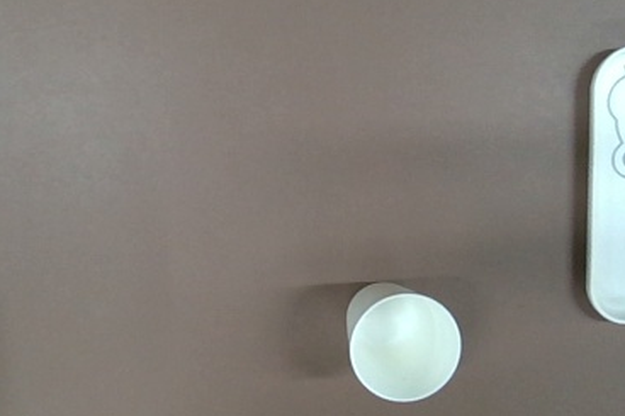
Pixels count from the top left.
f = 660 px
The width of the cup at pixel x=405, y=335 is 8 centimetres.
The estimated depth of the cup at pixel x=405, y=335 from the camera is 46 centimetres.
